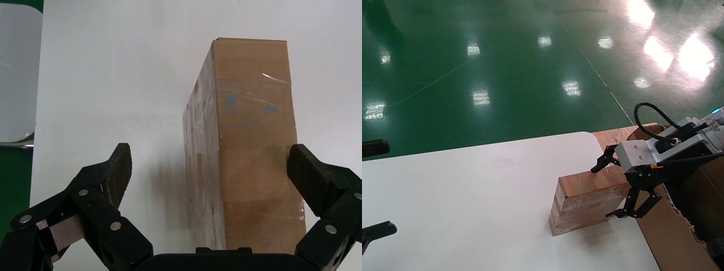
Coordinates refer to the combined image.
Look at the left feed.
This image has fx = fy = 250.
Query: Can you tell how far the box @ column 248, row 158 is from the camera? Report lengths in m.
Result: 0.134
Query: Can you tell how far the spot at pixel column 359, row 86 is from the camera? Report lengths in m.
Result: 0.395
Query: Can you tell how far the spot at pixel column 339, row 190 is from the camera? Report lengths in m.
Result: 0.099
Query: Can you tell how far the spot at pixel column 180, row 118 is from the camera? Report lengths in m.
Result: 0.389
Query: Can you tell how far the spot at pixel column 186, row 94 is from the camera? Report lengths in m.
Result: 0.394
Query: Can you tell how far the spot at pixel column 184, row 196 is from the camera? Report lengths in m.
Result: 0.373
